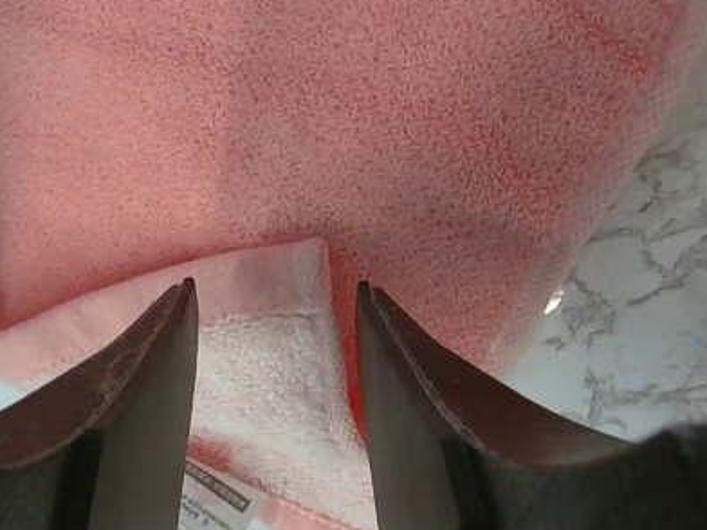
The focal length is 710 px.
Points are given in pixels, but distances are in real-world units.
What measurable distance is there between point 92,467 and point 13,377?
0.517 ft

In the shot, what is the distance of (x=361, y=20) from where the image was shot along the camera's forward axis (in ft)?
0.43

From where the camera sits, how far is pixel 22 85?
16.4 centimetres

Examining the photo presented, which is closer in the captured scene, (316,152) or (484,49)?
(484,49)

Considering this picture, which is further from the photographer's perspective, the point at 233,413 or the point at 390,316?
the point at 233,413

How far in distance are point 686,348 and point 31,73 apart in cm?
16.0

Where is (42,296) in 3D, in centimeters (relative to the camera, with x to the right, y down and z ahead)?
(-9.0, 0.9, 19.9)

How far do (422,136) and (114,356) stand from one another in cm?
7.2

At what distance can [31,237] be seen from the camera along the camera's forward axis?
0.620 ft

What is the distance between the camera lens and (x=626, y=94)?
125 millimetres

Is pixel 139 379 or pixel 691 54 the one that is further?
pixel 691 54

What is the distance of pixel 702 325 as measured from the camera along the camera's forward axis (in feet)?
0.50

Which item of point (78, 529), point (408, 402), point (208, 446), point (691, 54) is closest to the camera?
point (78, 529)

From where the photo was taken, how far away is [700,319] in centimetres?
15.1

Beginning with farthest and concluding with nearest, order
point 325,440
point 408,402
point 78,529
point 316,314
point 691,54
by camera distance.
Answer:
point 325,440 > point 316,314 > point 691,54 > point 408,402 > point 78,529

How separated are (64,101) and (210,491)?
0.12m

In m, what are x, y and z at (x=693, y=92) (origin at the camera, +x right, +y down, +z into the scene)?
(0.061, -0.031, 0.130)

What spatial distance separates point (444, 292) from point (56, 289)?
11.1 centimetres

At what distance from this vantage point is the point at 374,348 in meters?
0.12

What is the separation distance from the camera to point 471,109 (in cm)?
13.4

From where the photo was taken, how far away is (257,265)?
16.5 cm

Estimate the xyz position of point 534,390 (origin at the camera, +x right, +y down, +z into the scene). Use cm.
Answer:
(4.2, 2.9, 17.2)

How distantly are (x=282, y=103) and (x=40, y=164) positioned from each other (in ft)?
0.24
